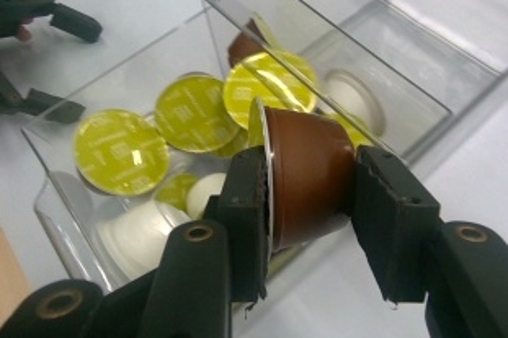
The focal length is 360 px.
**Question:** Test: the yellow-green capsule lid at pixel (121, 149) width greater than 2.8cm? Write 1 for yes and 0 for no.
**Answer:** 1

**Question:** Range to the yellow-green capsule lid at pixel (121, 149)?
**Answer:** Roughly 19.7cm from the viewpoint.

